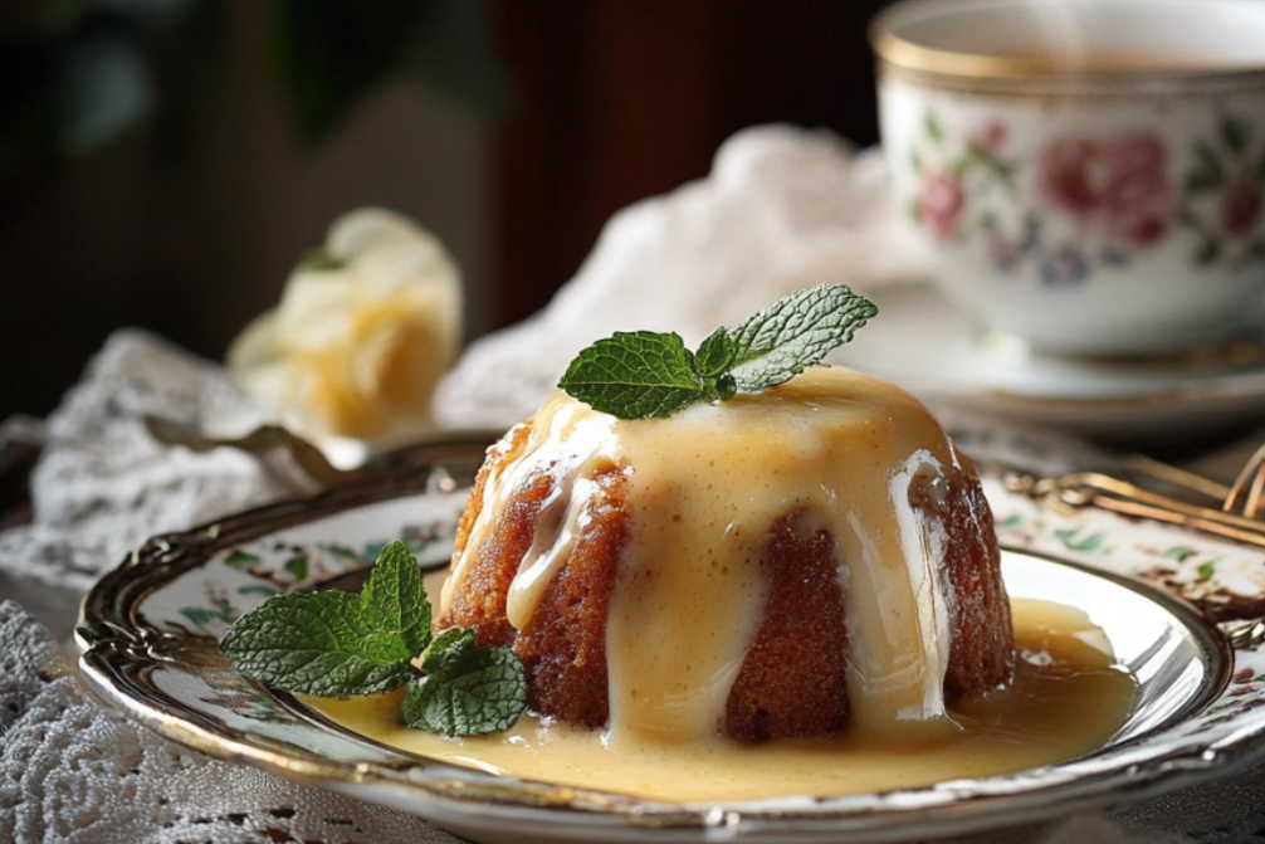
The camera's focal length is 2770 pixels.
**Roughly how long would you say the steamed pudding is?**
7.6 centimeters

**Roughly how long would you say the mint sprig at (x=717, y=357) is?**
4.6 centimeters

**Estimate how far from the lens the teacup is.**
55.3 centimeters

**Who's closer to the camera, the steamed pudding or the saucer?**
The steamed pudding

